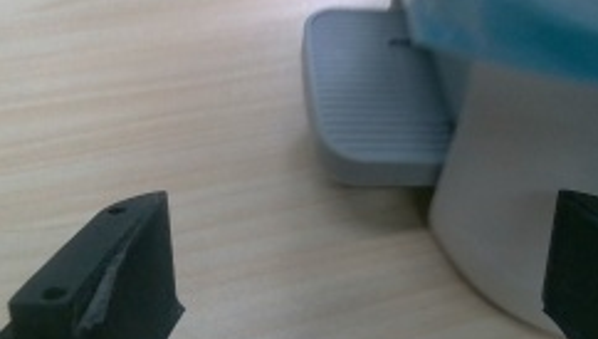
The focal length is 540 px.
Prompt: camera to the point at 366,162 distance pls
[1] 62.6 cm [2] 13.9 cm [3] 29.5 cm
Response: 2

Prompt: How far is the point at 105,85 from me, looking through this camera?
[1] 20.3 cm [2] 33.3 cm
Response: 1

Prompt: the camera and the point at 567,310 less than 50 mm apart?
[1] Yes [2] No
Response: 2

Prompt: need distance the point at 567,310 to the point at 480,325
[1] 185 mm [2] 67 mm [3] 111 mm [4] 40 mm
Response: 2

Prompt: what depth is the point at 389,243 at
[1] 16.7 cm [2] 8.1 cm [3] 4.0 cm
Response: 1

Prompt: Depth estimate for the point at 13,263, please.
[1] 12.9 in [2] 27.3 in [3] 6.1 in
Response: 3

